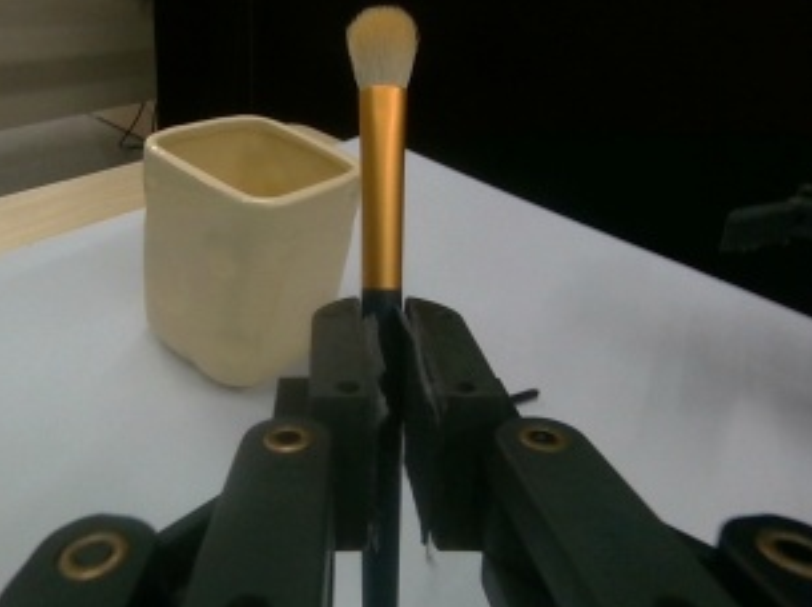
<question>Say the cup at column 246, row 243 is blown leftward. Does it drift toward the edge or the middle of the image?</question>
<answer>The edge.</answer>
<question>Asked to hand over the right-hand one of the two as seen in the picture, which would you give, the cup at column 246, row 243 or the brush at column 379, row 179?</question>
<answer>The brush.</answer>
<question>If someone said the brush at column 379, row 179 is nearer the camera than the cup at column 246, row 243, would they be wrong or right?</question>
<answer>Right.</answer>
